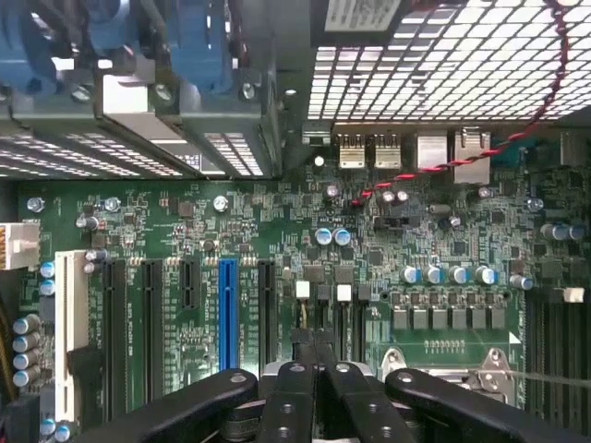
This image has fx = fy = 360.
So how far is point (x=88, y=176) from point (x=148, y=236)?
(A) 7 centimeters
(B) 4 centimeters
B

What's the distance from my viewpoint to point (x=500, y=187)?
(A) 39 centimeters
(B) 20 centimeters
B

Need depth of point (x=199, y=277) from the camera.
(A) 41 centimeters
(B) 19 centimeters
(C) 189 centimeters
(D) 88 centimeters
B

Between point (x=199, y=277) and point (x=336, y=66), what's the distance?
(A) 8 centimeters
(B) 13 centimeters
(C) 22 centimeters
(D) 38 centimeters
B

